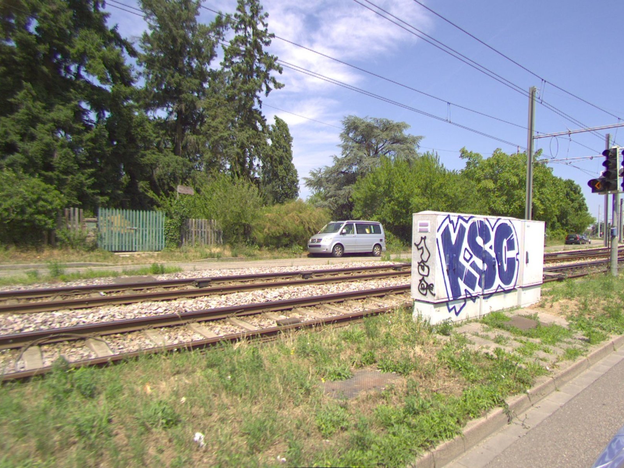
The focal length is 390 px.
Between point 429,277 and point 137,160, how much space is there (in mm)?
22399

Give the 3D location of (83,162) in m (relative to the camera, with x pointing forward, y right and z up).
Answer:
(20.06, -11.51, 3.50)

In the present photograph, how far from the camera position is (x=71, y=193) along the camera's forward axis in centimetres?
1873

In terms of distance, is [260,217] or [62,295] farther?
[260,217]

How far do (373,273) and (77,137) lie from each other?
1732 cm

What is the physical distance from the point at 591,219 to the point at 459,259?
6754 cm

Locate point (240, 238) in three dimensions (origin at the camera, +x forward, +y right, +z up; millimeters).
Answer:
(19462, -3569, -219)

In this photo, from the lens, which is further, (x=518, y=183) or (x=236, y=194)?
(x=518, y=183)

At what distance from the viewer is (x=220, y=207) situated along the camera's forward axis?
19.6 meters

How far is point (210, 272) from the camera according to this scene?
1109cm

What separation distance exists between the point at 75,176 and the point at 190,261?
7444 mm

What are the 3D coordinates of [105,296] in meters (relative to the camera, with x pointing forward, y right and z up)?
(7.07, -3.67, -1.08)

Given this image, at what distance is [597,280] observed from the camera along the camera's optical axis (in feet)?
27.7

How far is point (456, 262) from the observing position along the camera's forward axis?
4931 mm

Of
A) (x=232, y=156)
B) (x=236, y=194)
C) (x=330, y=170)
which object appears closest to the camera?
(x=236, y=194)

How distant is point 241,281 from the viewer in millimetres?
10245

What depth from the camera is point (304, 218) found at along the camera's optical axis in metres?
20.9

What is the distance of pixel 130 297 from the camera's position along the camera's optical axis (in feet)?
24.2

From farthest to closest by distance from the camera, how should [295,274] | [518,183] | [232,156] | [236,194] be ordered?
[518,183], [232,156], [236,194], [295,274]

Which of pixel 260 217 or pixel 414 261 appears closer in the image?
pixel 414 261

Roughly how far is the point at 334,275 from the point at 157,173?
63.9 feet

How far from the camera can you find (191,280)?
9.62 metres

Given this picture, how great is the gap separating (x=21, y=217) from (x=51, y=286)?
766 centimetres
